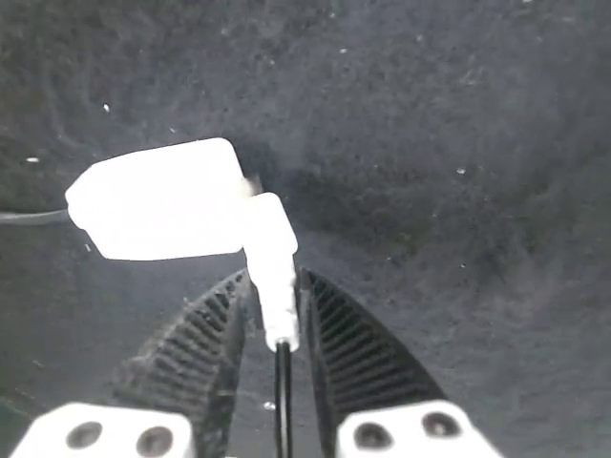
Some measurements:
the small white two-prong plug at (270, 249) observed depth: 4.8 in
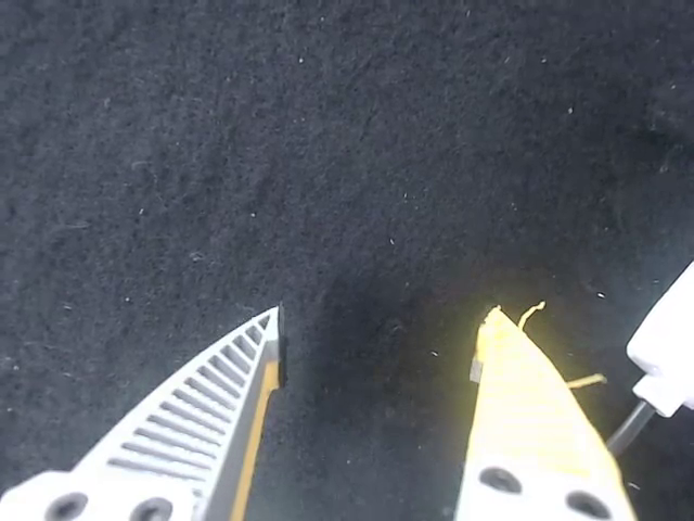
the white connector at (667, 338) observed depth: 5.5 in
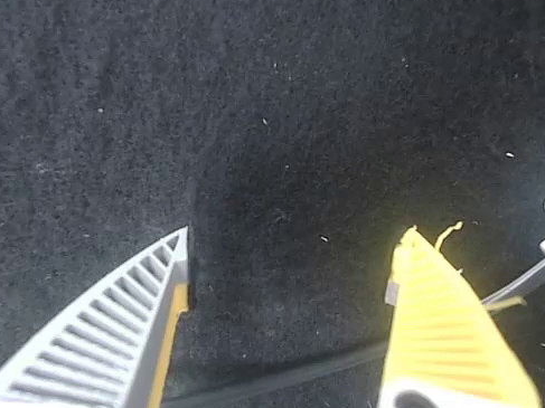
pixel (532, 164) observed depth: 5.5 in
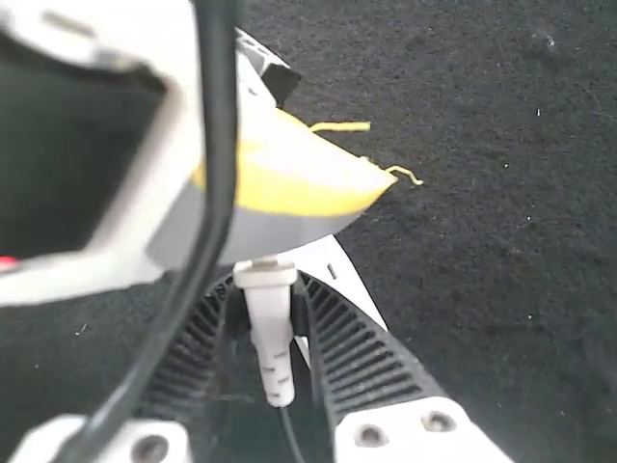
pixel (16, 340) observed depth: 6.4 in
